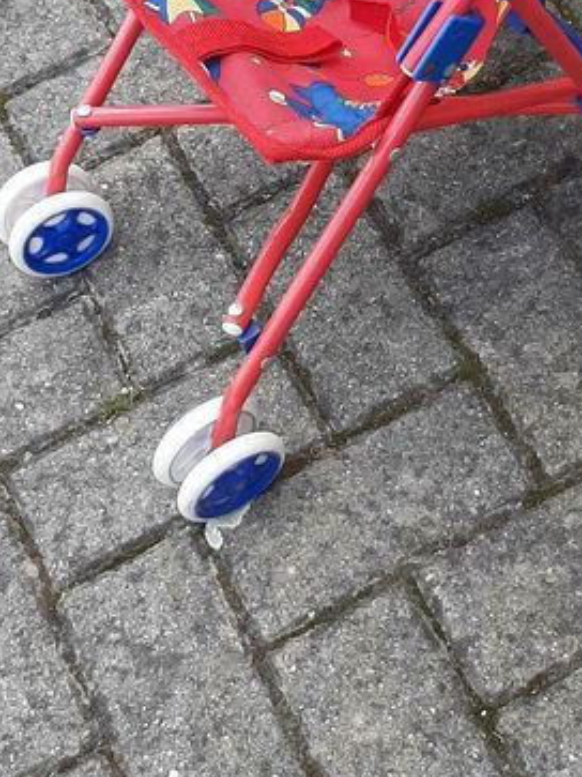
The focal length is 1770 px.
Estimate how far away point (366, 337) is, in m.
2.580
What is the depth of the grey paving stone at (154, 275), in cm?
268.4
